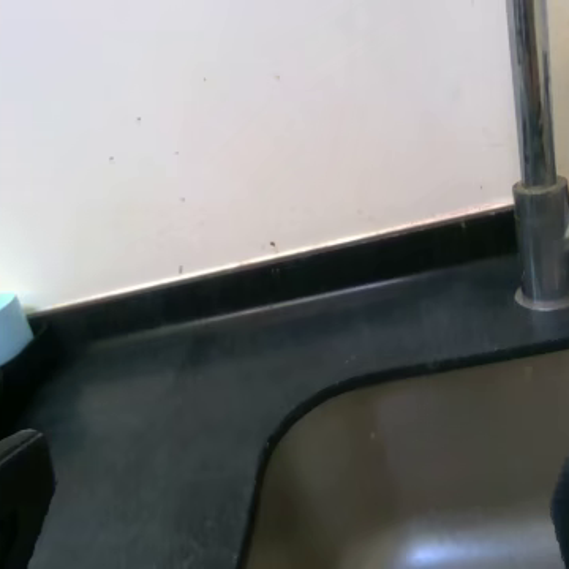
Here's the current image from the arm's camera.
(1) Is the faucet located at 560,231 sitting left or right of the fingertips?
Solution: Right, judging by the image.
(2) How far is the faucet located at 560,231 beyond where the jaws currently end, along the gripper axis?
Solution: Something like 0.299 meters.
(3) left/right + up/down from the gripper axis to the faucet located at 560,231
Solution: It's 0.189 meters right and 0.070 meters down in the gripper's frame.
